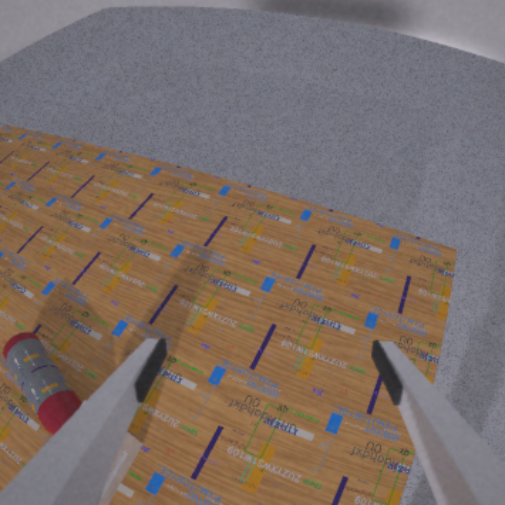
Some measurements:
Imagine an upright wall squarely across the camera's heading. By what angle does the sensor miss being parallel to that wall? roughly 49 degrees
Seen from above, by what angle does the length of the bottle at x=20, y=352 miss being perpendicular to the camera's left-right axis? roughly 44 degrees
